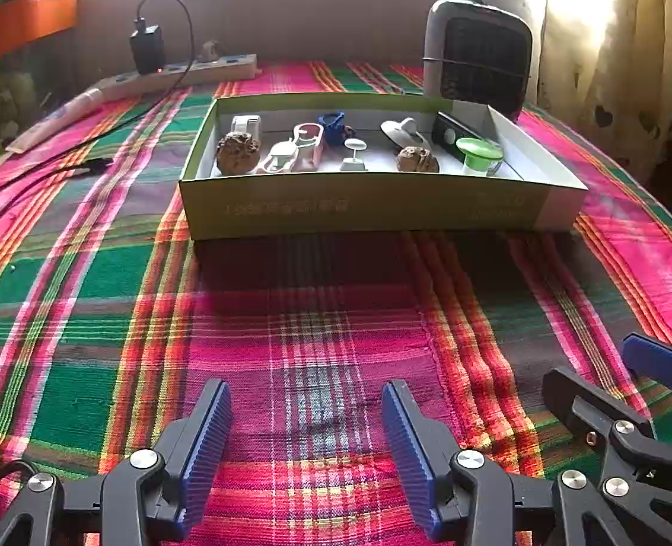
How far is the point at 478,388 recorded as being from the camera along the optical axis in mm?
129

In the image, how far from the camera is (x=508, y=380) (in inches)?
5.21

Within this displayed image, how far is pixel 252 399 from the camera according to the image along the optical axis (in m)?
0.122

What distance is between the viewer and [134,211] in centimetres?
20.1

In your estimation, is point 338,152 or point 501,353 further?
point 338,152

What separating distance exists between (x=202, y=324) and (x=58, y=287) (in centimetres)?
9.3

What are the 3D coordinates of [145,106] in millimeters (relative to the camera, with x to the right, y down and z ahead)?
(-227, -209, 371)

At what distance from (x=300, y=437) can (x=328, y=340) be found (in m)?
0.042

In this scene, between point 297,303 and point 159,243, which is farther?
point 159,243

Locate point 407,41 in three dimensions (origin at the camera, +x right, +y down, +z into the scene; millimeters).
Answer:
(142, -435, 579)

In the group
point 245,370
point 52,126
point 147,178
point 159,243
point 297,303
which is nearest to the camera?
point 245,370

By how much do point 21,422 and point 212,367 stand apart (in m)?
0.090

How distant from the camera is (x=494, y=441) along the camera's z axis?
11.3 centimetres

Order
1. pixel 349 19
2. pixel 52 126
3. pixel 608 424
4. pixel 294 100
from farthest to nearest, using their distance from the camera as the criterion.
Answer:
pixel 349 19 → pixel 52 126 → pixel 294 100 → pixel 608 424

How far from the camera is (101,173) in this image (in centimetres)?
24.2

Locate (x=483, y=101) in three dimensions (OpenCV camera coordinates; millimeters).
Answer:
(159, -184, 339)

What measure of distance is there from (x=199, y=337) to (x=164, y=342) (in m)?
0.015

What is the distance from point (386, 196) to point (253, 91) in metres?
0.308

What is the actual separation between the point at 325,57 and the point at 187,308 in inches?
23.27

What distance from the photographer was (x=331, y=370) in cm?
13.3

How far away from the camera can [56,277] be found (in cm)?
15.8

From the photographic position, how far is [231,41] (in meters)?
0.529

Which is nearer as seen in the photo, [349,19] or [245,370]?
[245,370]
